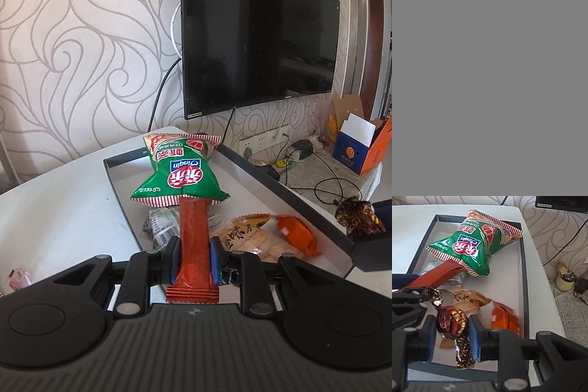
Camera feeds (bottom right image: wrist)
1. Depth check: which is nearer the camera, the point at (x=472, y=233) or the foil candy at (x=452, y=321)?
The foil candy at (x=452, y=321)
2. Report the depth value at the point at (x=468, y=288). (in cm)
35.0 cm
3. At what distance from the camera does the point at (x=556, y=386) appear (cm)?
6.0 cm
